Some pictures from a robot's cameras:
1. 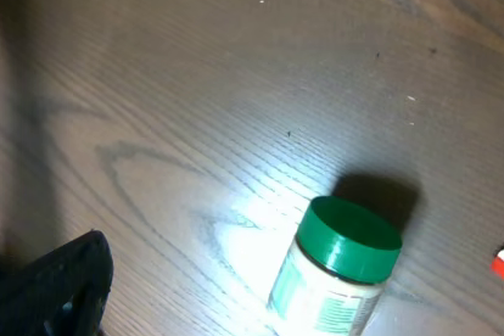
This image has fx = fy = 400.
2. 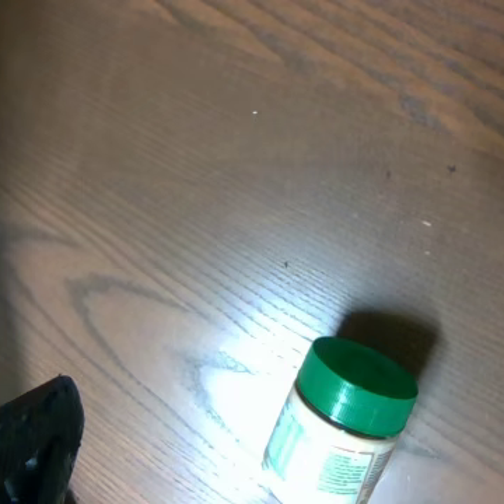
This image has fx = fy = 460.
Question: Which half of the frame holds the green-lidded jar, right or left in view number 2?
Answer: right

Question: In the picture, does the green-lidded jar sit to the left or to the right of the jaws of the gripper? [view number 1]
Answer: right

